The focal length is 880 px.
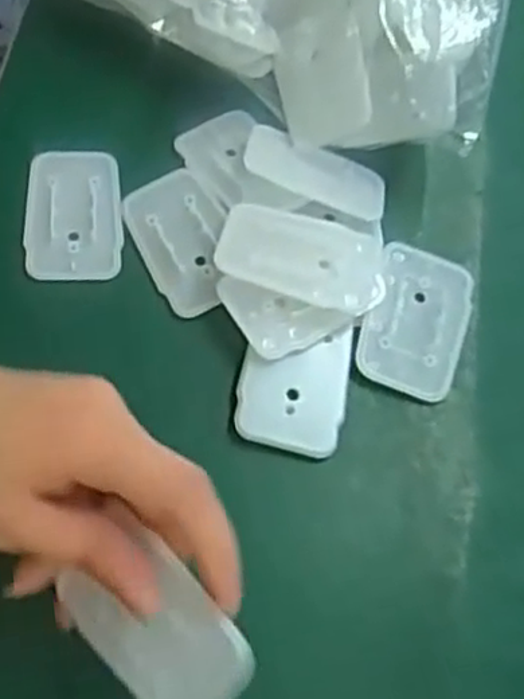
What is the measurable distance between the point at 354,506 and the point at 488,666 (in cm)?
7.3

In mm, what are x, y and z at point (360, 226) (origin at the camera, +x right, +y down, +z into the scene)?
(43, -57, 405)

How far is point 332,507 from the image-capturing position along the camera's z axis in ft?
1.24

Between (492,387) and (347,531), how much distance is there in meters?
0.09

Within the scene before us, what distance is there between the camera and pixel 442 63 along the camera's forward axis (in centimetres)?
40.3

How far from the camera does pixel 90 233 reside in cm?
39.7

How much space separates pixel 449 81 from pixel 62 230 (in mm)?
188

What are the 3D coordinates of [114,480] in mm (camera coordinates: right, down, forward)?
(-46, 39, 271)

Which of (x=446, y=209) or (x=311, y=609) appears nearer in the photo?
(x=311, y=609)

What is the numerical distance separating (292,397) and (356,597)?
3.19 inches

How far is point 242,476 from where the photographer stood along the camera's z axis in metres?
0.38

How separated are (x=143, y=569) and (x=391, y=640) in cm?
12.8

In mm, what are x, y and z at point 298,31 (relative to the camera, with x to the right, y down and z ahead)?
(18, -155, 420)

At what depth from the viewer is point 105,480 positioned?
0.890 ft

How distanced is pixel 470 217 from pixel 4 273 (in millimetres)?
222

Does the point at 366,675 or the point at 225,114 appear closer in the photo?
the point at 366,675

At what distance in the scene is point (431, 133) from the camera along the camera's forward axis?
0.41 m

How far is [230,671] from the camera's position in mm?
287

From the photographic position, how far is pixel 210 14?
16.09 inches

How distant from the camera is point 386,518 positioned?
0.38m
